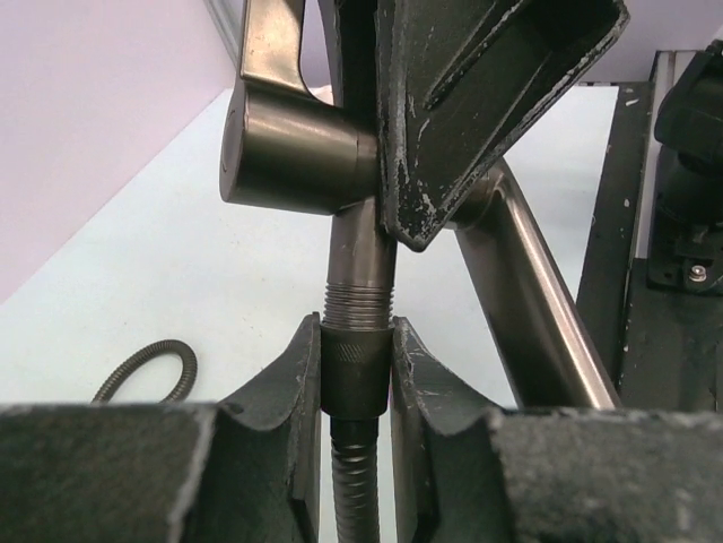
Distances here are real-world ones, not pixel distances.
The distance separating pixel (x=621, y=300) and pixel (x=633, y=209) is roughly 12.2cm.
The depth offset of pixel (x=633, y=209) relative to pixel (x=621, y=300) is 6.6cm.
Measured point to point, pixel (x=131, y=319) and pixel (x=593, y=76) are 71.8cm apart.
The segment joining pixel (x=141, y=18) and pixel (x=145, y=285) has a length of 46.5cm.
Relative to the camera, pixel (x=418, y=89) sits at a depth of 10.8cm.
Looking through the camera, pixel (x=131, y=319) is about 51.8cm away.
Pixel (x=593, y=76) sits 64.9cm from the camera.
Pixel (x=141, y=18) is farther from the camera than pixel (x=145, y=285) by 15.7cm.
